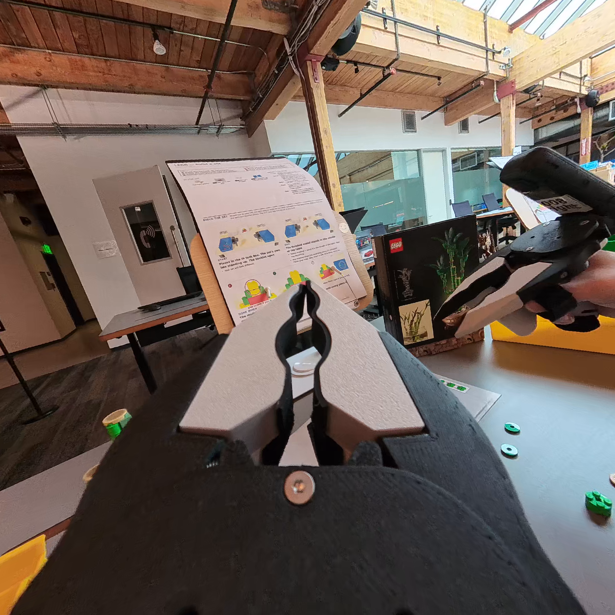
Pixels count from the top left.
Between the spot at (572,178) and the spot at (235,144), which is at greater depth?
the spot at (235,144)
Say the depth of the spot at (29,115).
around 3.17m
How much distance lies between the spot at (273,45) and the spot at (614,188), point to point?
around 4.41m
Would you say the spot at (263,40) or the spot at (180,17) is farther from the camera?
the spot at (263,40)
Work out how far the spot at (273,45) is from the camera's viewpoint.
around 3.23m
